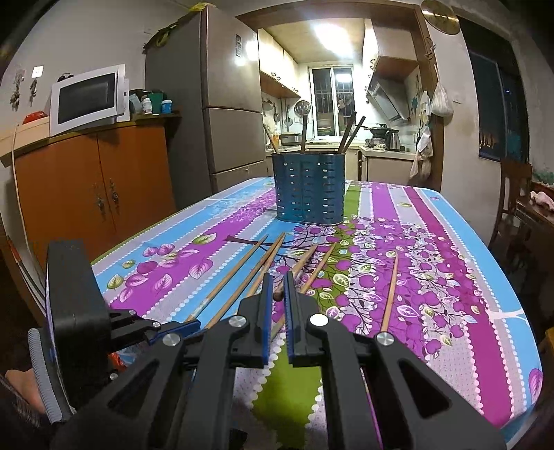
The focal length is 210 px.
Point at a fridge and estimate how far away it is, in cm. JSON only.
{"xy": [206, 66], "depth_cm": 79.6}
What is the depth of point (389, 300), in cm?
21.1
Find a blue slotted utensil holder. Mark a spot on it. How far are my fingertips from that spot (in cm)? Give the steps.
Where the fingertips would meet: at (280, 287), depth ≈ 12.9 cm
Blue slotted utensil holder: at (310, 178), depth ≈ 39.5 cm
Forward = object depth - fingertip depth = 39.5 - 12.9 = 26.6 cm
Right of the fingertips ≈ 6.0 cm
Down from the fingertips ≈ -13.2 cm
Straight-line distance = sqrt(forward^2 + right^2 + down^2) = sqrt(26.6^2 + 6.0^2 + (-13.2)^2) = 30.3 cm
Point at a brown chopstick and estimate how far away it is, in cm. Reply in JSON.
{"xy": [245, 258], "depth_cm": 32.6}
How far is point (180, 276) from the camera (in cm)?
29.4
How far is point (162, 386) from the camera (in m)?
0.043
